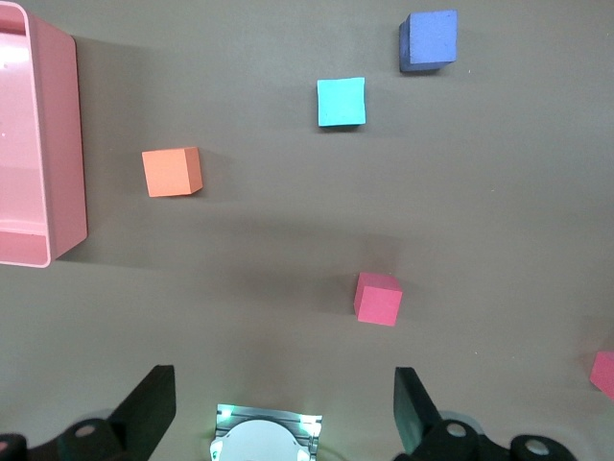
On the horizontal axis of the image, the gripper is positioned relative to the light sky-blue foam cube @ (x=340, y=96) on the left.
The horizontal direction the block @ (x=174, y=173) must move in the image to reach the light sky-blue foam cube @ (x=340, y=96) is right.
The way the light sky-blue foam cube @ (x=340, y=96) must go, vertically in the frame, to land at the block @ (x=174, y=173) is down.
